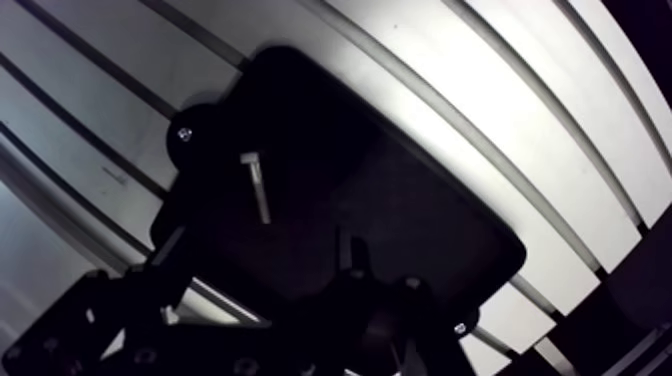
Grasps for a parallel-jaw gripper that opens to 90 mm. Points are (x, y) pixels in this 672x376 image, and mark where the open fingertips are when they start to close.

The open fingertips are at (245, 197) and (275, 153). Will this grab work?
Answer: No

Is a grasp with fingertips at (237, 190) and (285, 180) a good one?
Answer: Yes

